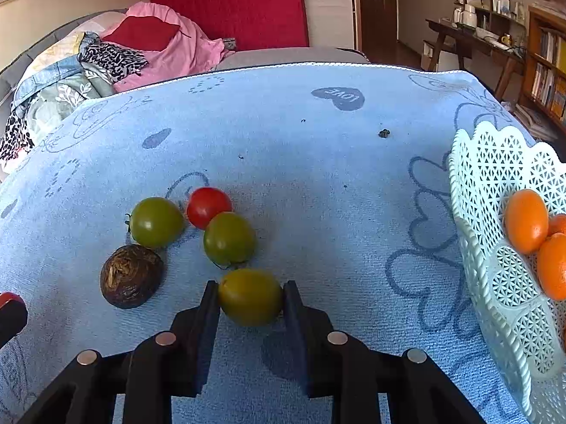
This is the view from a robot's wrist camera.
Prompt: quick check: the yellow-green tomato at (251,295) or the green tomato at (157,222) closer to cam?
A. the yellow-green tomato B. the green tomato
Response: A

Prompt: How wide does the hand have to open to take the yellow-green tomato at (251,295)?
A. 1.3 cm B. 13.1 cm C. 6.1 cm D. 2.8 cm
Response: D

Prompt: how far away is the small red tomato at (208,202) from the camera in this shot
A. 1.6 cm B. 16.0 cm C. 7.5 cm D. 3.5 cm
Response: B

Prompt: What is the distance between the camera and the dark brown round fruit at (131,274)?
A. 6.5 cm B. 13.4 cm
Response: B

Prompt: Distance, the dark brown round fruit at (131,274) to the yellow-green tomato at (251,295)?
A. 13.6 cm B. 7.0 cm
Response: B

